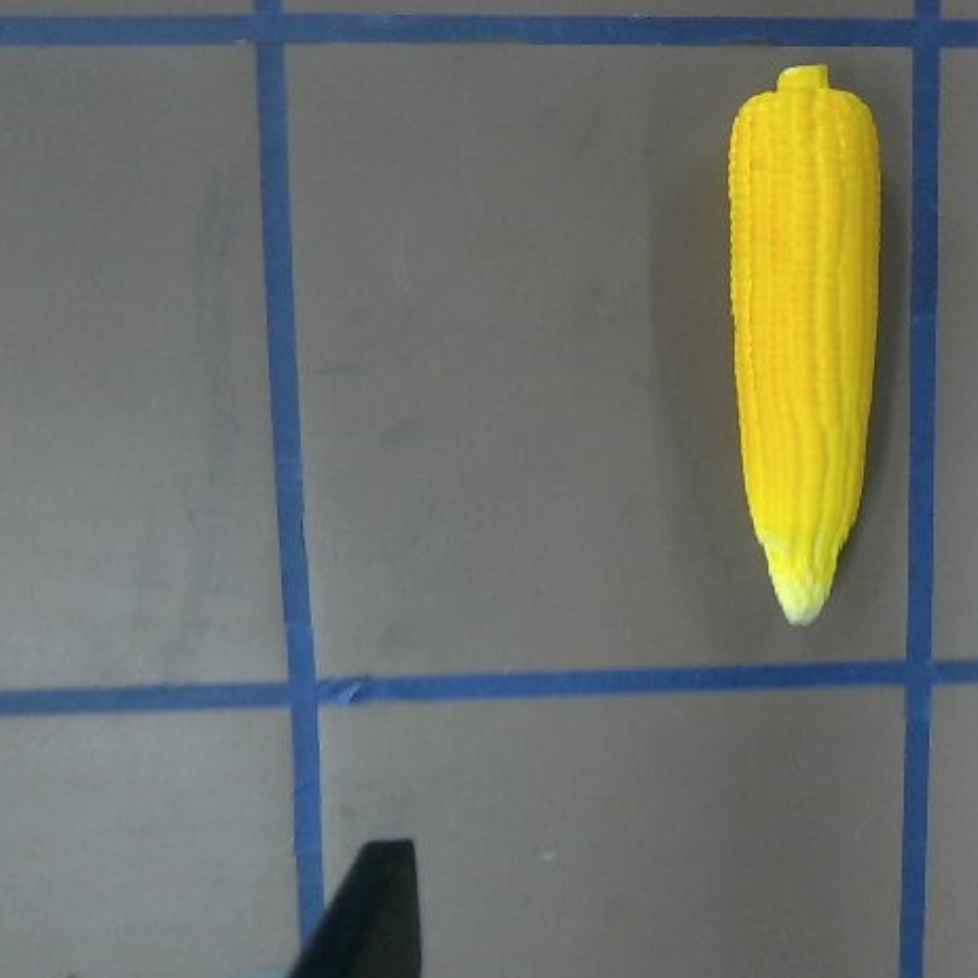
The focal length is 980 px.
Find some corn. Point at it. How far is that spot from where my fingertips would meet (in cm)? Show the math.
Where the fingertips would meet: pixel (710, 856), depth: about 16.0 cm
Corn: pixel (805, 138), depth: about 31.4 cm
Forward = object depth - fingertip depth = 31.4 - 16.0 = 15.4 cm
Right of the fingertips: about 4.2 cm
Down from the fingertips: about -17.4 cm
Straight-line distance = sqrt(forward^2 + right^2 + down^2) = sqrt(15.4^2 + 4.2^2 + (-17.4)^2) = 23.6 cm
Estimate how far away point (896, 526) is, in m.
0.38
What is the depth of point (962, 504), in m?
0.38
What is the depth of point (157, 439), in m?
0.36
